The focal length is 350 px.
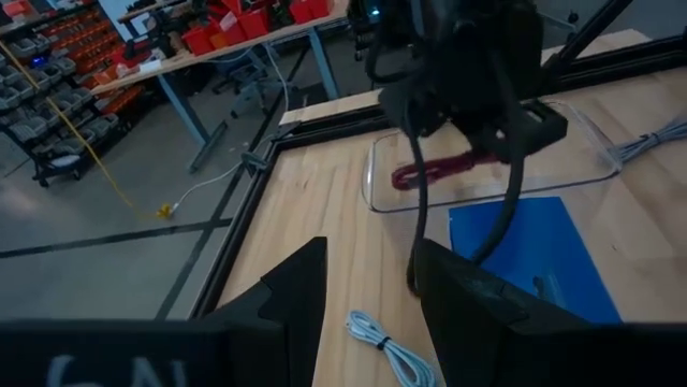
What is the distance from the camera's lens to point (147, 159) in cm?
333.1

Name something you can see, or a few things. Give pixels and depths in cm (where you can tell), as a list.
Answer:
- wooden table (323, 216): 54.4 cm
- pale cable (386, 349)
- blue box (531, 253): 18.1 cm
- clear tray (376, 183)
- magenta cable (446, 169)

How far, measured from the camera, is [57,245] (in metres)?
2.598

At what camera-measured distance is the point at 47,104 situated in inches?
135.50

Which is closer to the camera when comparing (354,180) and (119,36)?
(354,180)

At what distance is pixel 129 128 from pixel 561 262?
16.181 ft

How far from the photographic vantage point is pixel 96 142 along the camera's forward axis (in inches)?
148.30

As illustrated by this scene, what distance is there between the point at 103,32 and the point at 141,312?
12.905ft

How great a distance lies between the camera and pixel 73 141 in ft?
11.631

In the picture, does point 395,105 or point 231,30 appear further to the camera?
point 231,30

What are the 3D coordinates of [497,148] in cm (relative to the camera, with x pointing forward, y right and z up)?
(26.7, 11.7, 3.7)

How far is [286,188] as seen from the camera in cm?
63.1

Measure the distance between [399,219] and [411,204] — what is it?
32 millimetres

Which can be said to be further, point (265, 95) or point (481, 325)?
point (265, 95)

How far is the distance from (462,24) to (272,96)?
11.895ft

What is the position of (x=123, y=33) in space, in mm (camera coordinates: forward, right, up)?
(4286, -2768, 2029)

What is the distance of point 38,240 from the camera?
2747mm

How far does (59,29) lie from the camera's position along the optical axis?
370.1cm
